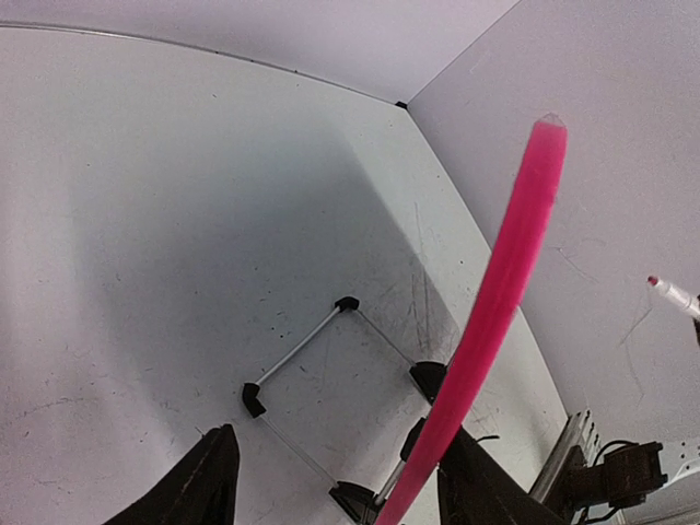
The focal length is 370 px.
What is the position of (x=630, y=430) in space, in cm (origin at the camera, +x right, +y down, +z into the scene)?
(52.9, 31.9, 48.4)

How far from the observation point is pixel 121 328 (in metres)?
0.220

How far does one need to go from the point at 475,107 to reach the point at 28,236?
74.4 centimetres

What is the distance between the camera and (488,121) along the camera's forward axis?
26.10 inches

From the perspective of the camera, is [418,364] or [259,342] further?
[418,364]

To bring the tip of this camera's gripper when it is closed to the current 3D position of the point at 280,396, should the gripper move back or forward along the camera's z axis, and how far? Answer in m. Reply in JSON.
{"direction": "forward", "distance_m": 0.176}

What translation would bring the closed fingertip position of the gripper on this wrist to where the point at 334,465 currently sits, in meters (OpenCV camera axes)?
(-0.005, 0.114, 0.170)

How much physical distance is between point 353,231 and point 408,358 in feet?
0.511

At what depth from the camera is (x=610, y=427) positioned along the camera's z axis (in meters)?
0.512

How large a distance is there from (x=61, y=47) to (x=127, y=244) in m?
0.265

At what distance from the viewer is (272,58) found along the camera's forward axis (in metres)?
0.543

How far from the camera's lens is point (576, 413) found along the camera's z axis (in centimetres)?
54.9

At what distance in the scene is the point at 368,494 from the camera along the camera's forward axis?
25.9 cm

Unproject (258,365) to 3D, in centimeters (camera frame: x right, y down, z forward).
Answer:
(-6.3, 8.4, 27.2)

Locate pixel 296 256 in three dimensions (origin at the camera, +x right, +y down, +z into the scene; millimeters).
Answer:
(-42, 1, 355)

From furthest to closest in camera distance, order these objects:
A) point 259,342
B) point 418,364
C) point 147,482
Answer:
1. point 418,364
2. point 259,342
3. point 147,482

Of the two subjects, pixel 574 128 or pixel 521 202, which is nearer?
pixel 521 202

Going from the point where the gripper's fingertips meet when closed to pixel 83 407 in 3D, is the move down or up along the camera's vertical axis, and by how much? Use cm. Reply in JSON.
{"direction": "down", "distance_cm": 4.2}

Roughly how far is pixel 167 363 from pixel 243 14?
467 millimetres

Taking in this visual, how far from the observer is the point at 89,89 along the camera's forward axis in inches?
11.38

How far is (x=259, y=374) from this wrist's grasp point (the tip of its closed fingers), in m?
0.190

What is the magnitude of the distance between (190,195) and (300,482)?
0.255 m

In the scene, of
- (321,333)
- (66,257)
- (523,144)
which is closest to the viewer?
(66,257)

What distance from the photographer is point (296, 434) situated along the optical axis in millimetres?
260

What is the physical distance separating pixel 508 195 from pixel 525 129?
0.430ft

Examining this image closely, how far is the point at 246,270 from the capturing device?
1.019ft
